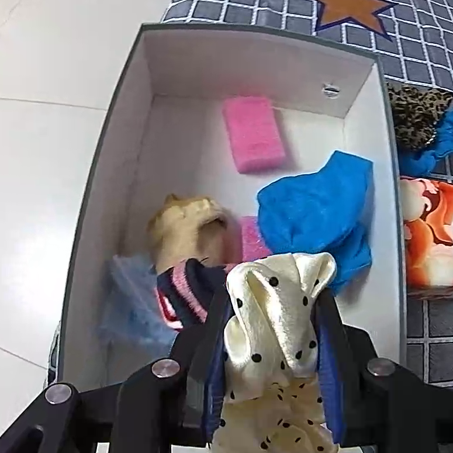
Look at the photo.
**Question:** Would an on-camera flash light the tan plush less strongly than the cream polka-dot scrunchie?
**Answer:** Yes.

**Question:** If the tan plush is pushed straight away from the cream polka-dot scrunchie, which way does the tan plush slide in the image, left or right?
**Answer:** Left.

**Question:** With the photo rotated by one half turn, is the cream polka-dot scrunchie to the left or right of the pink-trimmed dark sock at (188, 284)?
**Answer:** Left.

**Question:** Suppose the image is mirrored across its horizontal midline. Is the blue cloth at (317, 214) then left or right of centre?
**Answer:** Right.

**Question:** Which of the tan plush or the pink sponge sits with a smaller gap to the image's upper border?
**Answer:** The pink sponge.

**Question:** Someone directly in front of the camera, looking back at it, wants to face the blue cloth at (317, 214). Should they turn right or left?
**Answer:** Left.

